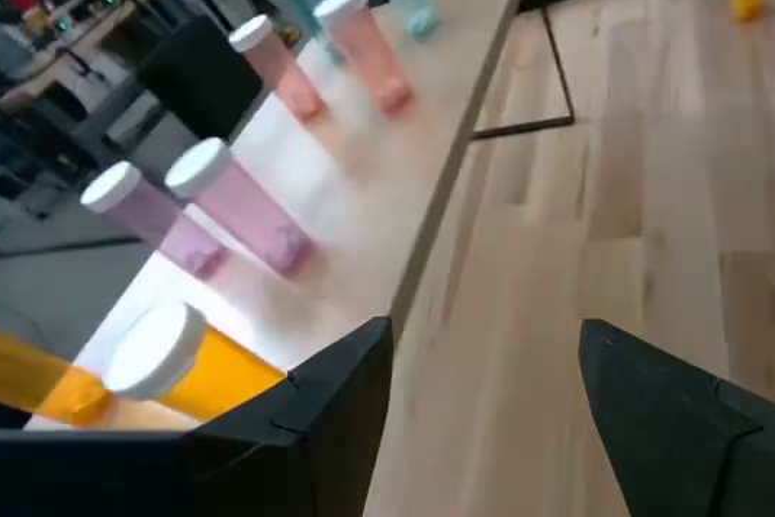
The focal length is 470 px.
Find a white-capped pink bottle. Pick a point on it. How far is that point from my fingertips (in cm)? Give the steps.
Where the fingertips would meet: at (496, 341), depth ~ 11.0 cm
White-capped pink bottle: at (254, 39), depth ~ 27.4 cm
Ahead = object depth - fingertip depth = 27.4 - 11.0 = 16.4 cm
Right of the fingertips ~ -12.6 cm
Down from the fingertips ~ -14.8 cm
Total distance = sqrt(ahead**2 + right**2 + down**2) = sqrt(16.4**2 + (-12.6)**2 + (-14.8)**2) = 25.4 cm
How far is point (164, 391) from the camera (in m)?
0.120
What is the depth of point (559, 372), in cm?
29.0
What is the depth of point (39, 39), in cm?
262.0
